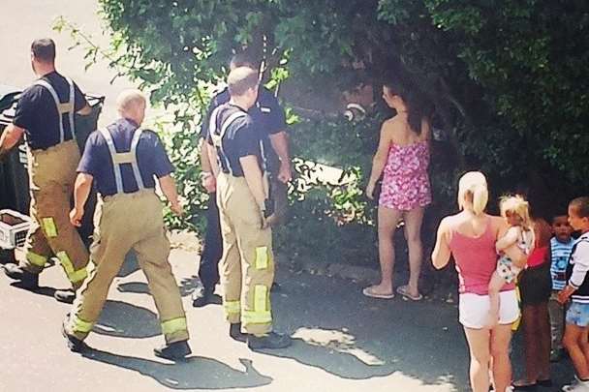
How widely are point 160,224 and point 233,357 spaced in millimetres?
1003

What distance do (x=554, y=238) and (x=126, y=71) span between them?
15.2ft

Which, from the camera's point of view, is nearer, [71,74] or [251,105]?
[251,105]

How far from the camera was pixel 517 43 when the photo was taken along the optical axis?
447 inches

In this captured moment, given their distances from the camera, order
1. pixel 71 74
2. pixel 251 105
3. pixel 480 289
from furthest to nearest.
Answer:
1. pixel 71 74
2. pixel 251 105
3. pixel 480 289

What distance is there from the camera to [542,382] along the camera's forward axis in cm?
1155

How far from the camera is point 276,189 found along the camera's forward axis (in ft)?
46.4

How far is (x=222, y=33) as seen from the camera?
1287 cm

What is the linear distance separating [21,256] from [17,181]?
4.14 ft

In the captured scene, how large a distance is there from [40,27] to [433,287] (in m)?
17.3

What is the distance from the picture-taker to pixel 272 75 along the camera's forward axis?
1470cm

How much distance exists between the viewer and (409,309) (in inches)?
539

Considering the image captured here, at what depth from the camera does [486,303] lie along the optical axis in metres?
10.4

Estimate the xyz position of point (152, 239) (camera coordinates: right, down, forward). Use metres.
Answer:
(-0.92, 0.28, 12.31)

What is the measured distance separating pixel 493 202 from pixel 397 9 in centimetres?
223

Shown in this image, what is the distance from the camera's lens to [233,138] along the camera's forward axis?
11.9 metres

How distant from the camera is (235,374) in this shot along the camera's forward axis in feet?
39.6

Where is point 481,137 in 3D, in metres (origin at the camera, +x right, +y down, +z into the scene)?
(1.31, -0.41, 13.35)

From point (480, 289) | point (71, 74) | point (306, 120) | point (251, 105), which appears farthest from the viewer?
point (71, 74)

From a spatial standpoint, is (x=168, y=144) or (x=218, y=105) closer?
(x=218, y=105)

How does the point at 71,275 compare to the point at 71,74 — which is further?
the point at 71,74

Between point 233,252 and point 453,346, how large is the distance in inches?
62.7

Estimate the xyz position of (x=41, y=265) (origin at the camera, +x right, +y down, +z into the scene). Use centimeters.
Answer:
(-189, 52, 1424)
